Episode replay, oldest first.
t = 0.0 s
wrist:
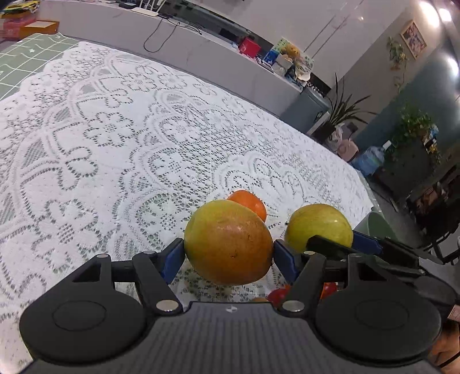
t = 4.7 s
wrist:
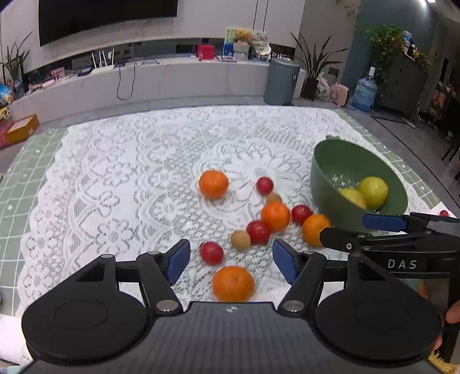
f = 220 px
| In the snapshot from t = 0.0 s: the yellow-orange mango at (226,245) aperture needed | 58 mm |
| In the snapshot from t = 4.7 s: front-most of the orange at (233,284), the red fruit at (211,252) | the orange |
